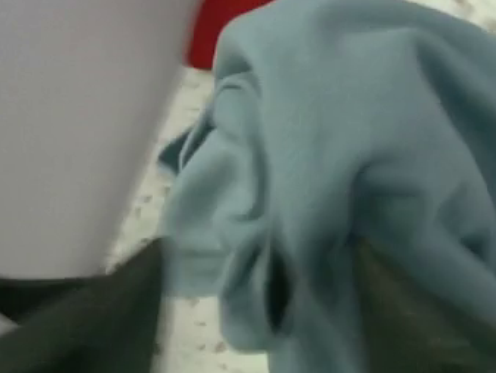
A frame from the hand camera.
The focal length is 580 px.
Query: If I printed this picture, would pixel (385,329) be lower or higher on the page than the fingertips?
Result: In the picture, pixel (385,329) appears lower than the fingertips.
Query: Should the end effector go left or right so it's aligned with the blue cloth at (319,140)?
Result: From what I can see, right.
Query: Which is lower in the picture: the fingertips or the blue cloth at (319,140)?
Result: The fingertips are lower in the picture.
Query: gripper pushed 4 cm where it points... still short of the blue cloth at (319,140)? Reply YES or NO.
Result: NO.
